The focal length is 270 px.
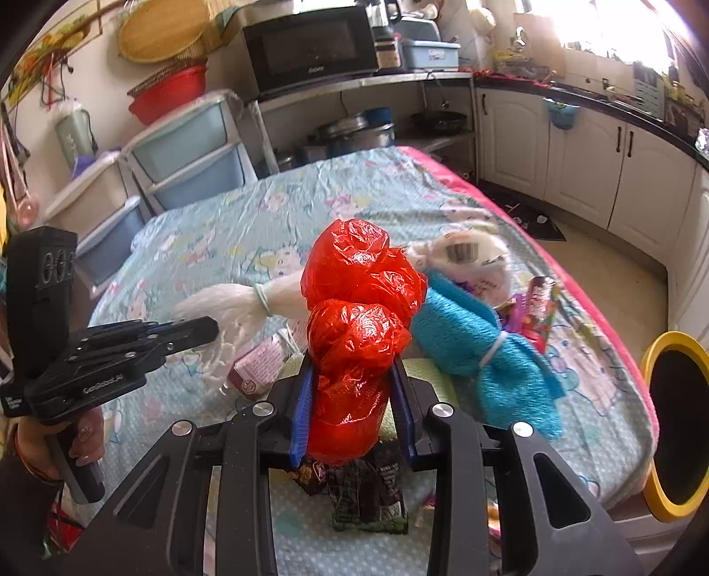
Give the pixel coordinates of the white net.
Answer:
(231,301)

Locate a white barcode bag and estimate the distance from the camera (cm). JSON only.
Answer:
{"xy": [469, 257], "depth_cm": 21.7}

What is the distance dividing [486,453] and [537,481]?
0.81 inches

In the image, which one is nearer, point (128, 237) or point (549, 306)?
point (549, 306)

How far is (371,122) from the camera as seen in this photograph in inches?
40.06

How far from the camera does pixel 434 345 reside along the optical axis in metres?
0.194

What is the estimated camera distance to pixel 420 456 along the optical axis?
6.3cm

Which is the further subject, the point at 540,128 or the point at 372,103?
the point at 372,103

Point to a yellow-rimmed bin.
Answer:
[652, 359]

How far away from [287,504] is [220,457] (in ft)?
0.455

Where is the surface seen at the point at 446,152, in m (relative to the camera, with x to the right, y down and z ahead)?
(0.584, -0.857, 1.456)

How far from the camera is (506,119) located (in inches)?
41.40

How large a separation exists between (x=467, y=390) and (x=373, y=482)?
0.100m

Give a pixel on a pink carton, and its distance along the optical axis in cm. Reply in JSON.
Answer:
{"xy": [262, 367], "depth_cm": 22.1}

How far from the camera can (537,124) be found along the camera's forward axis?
924mm

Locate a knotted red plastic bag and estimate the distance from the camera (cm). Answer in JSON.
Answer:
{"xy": [359, 283], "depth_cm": 12.6}

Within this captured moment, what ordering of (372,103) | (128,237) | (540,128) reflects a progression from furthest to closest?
(372,103) > (540,128) > (128,237)

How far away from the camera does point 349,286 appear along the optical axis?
0.126 meters

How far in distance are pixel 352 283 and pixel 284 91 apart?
836 millimetres

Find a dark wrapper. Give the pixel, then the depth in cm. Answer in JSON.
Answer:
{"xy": [367, 487], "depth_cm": 12.9}

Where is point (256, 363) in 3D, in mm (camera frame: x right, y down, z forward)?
(-84, 63, 221)

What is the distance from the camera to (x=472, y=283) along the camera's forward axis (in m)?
0.212

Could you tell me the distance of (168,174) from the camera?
63.1 centimetres
